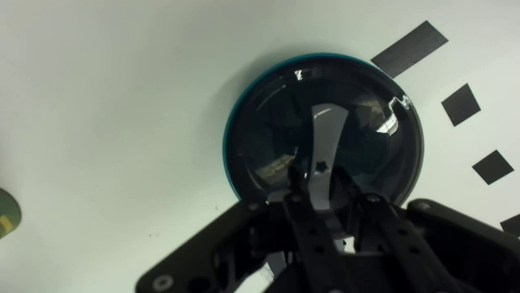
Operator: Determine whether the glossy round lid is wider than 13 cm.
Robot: no
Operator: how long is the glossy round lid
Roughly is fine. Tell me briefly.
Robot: 12 cm, roughly.
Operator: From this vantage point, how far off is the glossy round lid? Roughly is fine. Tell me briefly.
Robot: About 17 cm from the camera.
